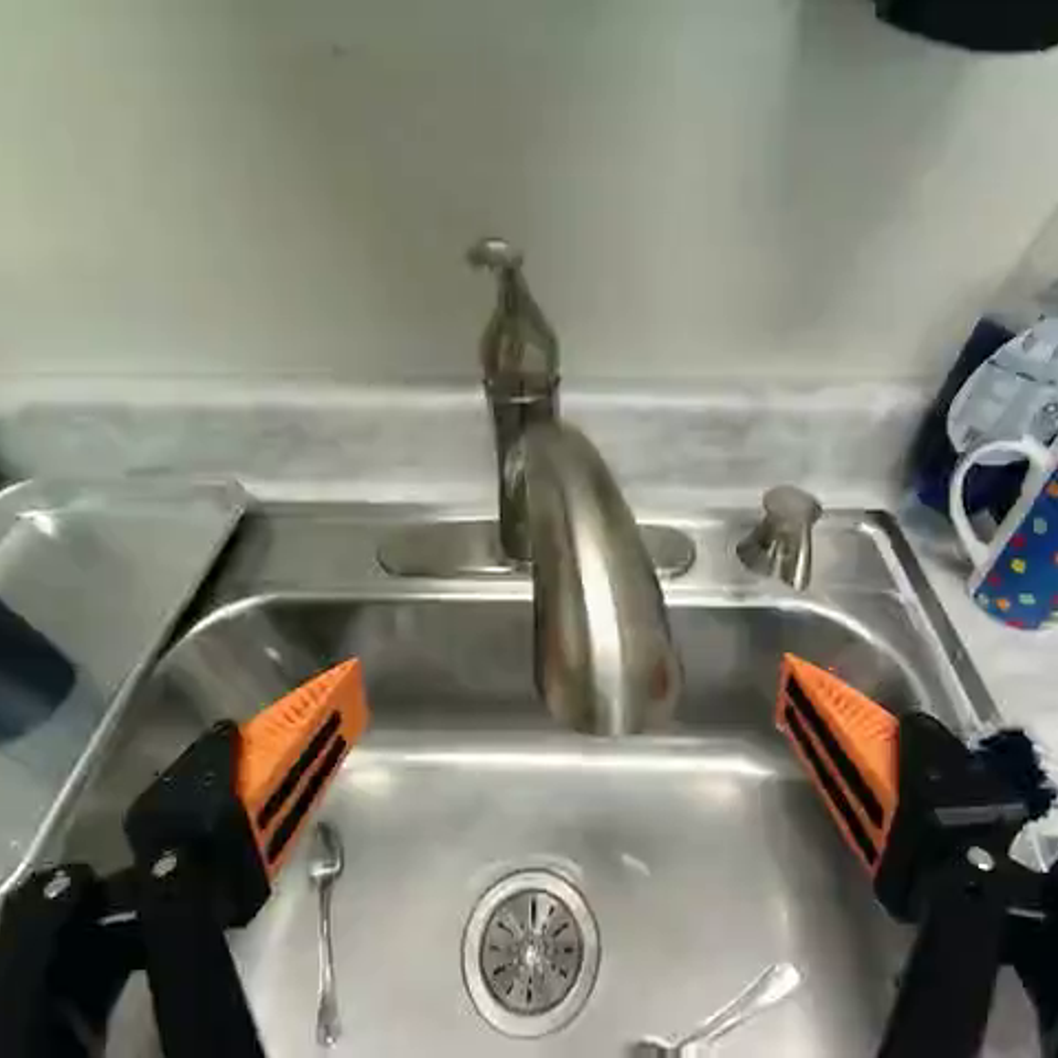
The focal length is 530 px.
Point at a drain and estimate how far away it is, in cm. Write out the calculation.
Location: (530, 951)
Edges: (463, 954), (598, 954)
Size in the image = 598 - 463 = 135 px
Real size: about 11.3 cm
Distance from the camera = focal length * real size / size in the image = 530 * 11.3 / 135 = 44.4 cm
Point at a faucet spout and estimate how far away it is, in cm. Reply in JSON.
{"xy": [596, 598], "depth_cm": 17.0}
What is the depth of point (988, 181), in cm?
32.5
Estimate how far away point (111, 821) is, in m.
0.34
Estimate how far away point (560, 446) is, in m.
0.20
